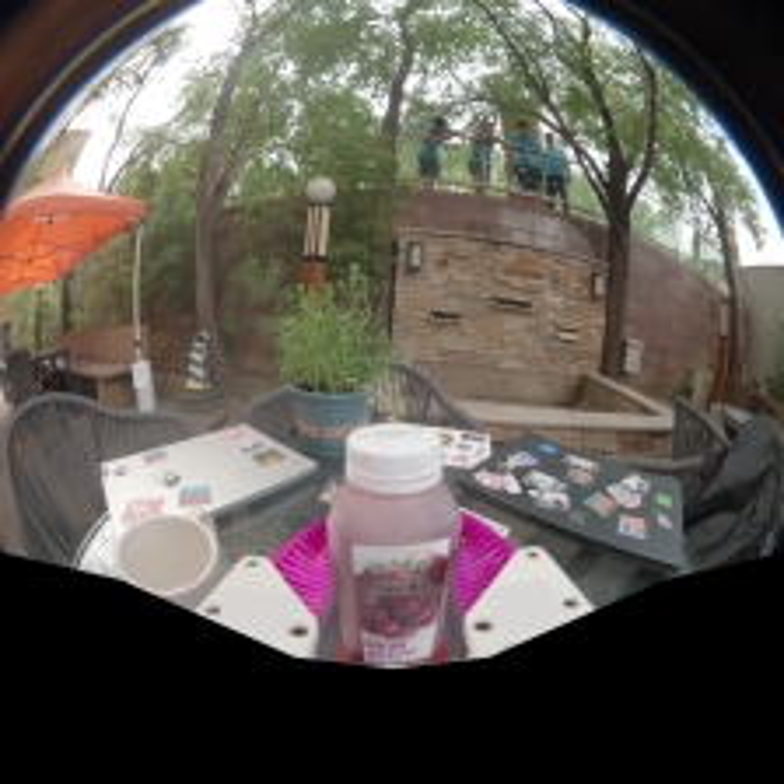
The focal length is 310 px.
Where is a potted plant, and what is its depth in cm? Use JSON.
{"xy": [334, 348], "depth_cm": 46.9}
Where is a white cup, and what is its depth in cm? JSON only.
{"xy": [176, 558], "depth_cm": 16.7}
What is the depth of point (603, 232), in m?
2.757
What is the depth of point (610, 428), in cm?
153.0
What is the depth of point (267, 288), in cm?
235.5
